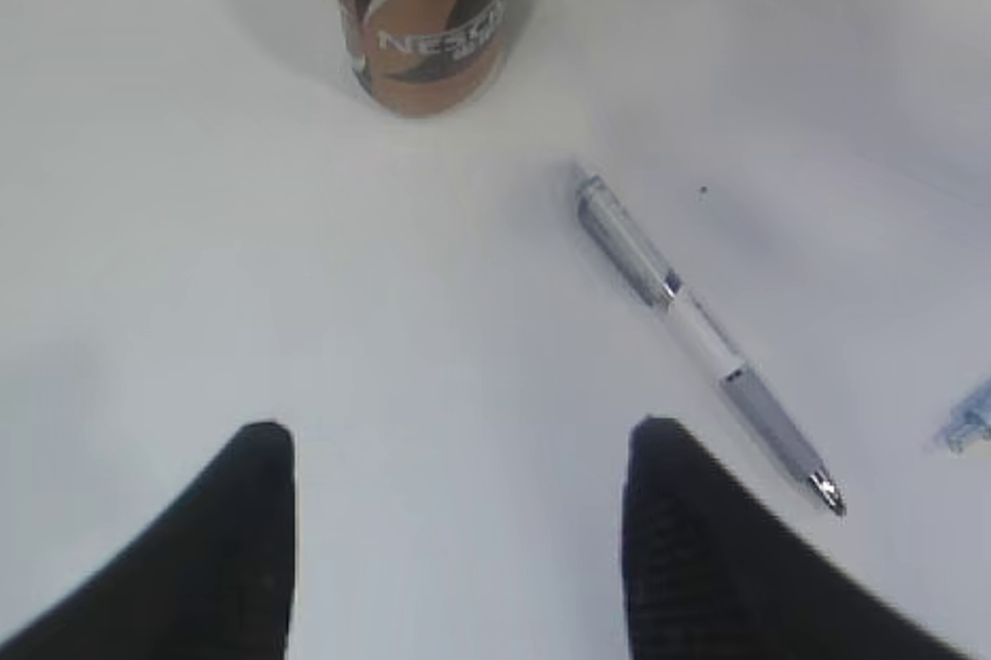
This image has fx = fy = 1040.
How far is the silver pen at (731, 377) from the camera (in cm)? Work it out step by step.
Actual size ~ 13.9 cm
Edges: (579, 186), (841, 514)
Size in the image = sqrt((841 - 579)**2 + (514 - 186)**2) = 420 px
Depth = focal length * actual size / size in the image = 1040 * 13.9 / 420 = 34.4 cm
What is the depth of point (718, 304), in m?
0.368
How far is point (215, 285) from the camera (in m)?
0.372
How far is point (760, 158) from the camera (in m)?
0.386
